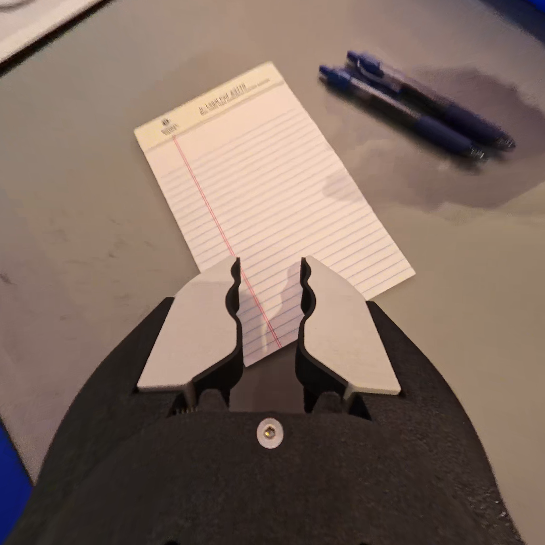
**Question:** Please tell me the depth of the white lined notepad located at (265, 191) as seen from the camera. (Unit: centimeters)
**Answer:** 17.2 cm.

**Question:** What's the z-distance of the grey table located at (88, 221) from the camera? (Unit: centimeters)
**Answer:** 17.7 cm.

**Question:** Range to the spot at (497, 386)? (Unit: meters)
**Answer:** 0.139 m.

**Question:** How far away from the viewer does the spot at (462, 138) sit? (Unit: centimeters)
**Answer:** 15.8 cm.

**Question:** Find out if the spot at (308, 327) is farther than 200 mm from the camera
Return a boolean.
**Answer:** False

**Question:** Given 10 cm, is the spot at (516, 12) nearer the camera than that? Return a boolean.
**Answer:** False

